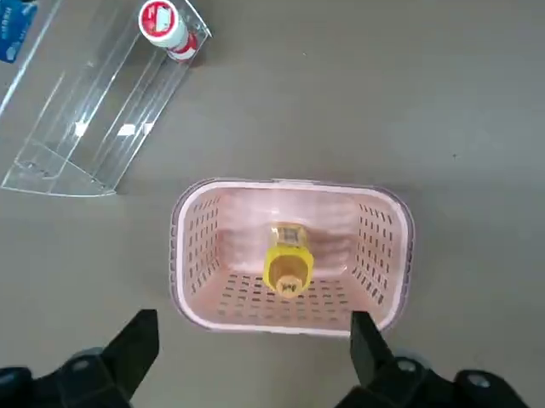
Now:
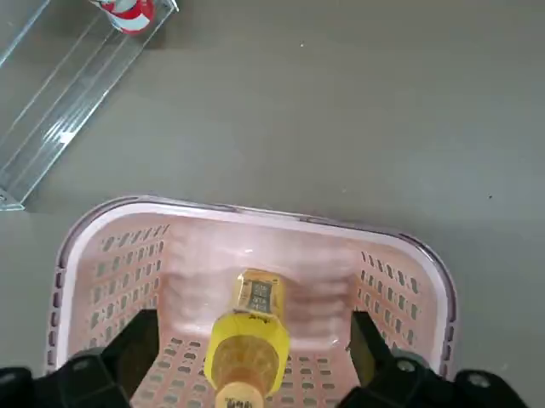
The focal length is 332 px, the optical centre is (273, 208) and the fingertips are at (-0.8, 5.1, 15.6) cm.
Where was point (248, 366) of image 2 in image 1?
[291, 269]
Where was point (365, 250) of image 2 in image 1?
[360, 201]
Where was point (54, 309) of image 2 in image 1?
[172, 249]
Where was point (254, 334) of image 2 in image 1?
[291, 254]
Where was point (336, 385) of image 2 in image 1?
[347, 294]
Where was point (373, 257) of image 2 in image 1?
[366, 206]
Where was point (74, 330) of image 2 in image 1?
[184, 261]
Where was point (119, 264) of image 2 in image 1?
[198, 222]
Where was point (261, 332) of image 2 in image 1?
[295, 252]
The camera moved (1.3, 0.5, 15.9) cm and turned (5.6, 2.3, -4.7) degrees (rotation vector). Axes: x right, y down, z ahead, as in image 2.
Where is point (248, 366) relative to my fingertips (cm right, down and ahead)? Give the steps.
Same point in image 1: (291, 269)
Lens distortion: small
With the camera's turn undone = (291, 269) rotated by (-5.6, -2.3, 4.7) degrees = (271, 304)
Parallax in y = 304 - 366 = -62 px
Pixels from centre = 304 - 208 = 96 px
Depth = (focal length * move down - pixels from centre * move ahead) / parallax = (332 * 0.5 - 96 * 15.9) / (-62) = (166 - 1526.4) / (-62) = -1360.4 / (-62) = 21.9 cm
Right of the camera = (x - centre x) * depth / focal length = (248 - 273) * 21.9 / 332 = -1.6 cm
Down from the camera = (y - centre y) * depth / focal length = (366 - 208) * 21.9 / 332 = 10.4 cm
Offset = (right, down, depth) - fingertips = (-1.6, 10.4, 21.9) - (-0.8, 5.1, 15.6) = (-0.8, 5.3, 6.3) cm
Would the fingertips close on that exact spot? no
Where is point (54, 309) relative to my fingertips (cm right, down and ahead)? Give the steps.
Same point in image 1: (172, 249)
Lens distortion: small
With the camera's turn undone = (172, 249) rotated by (-5.6, -2.3, 4.7) degrees = (151, 274)
Parallax in x = 151 - 54 = 97 px
Pixels from centre = 151 - 273 = -122 px
Depth = (focal length * move right - pixels from centre * move ahead) / parallax = (332 * 1.3 - (-122) * 15.9) / 97 = (431.6 - (-1939.8)) / 97 = 2371.4 / 97 = 24.4 cm
Right of the camera ≈ -16.3 cm
Down from the camera ≈ 7.6 cm
Offset = (right, down, depth) - fingertips = (-16.3, 7.6, 24.4) - (-0.8, 5.1, 15.6) = (-15.5, 2.5, 8.8) cm
Would the fingertips close on that exact spot? no
